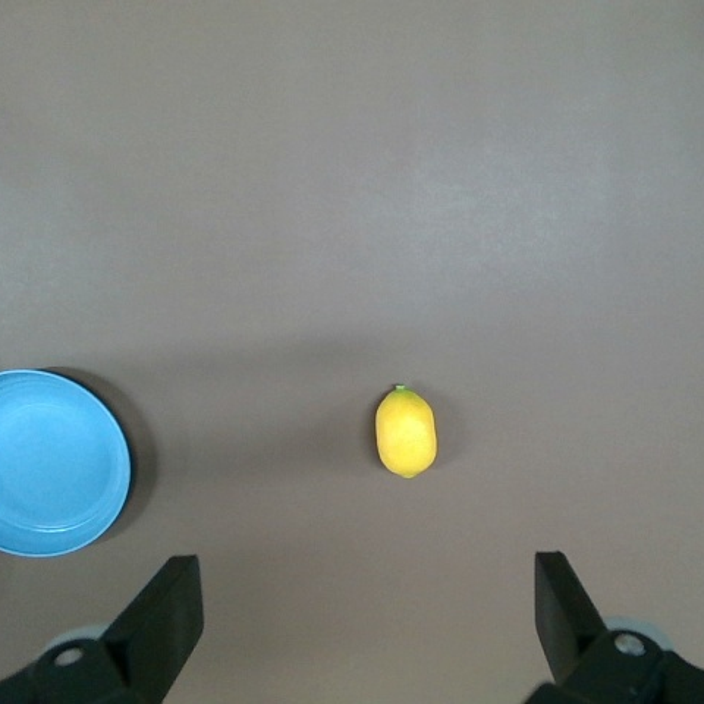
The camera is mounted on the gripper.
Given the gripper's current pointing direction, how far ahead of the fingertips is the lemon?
Approximately 0.377 meters.

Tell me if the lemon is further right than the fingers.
Yes.

